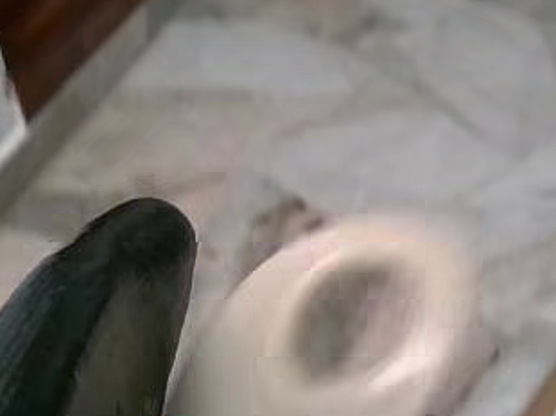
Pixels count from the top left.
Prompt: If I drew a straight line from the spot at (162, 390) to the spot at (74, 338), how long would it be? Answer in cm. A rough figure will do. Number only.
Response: 2

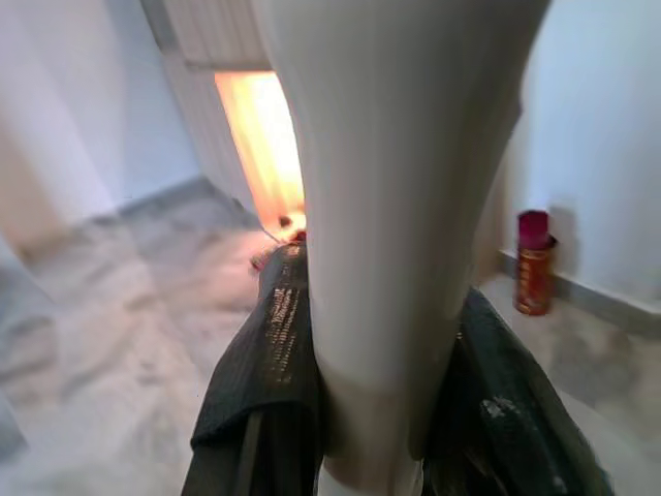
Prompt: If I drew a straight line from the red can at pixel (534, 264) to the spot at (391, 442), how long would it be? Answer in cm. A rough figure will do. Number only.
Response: 116

